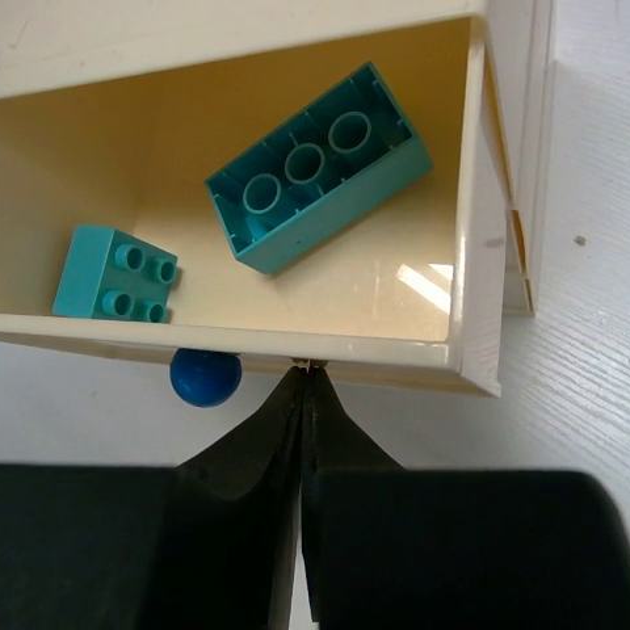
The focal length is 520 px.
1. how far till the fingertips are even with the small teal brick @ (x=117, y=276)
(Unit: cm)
around 4.5 cm
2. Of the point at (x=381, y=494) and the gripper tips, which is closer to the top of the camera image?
the gripper tips
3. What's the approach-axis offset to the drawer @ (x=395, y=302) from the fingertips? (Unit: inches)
around 1.2 in
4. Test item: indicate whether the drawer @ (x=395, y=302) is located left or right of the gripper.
right
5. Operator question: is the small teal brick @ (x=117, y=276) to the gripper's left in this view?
yes
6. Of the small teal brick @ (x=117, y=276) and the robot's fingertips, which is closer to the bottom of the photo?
the robot's fingertips
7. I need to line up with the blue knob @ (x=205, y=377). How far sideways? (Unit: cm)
left: 2.9 cm
